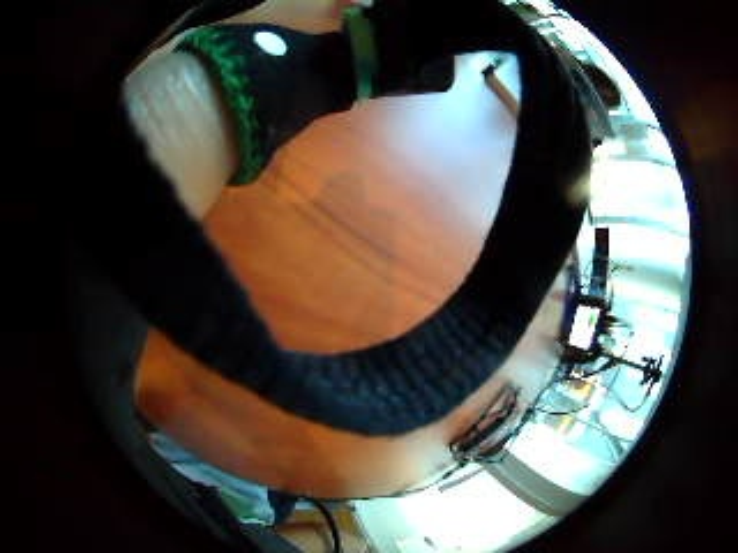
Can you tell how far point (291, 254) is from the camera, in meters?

about 0.080 meters

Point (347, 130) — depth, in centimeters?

about 8.5 centimeters

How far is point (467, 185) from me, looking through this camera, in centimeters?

about 10.9 centimeters

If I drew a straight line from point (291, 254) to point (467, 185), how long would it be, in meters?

about 0.123 meters

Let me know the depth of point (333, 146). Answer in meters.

about 0.083 meters

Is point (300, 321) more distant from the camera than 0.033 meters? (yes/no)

yes

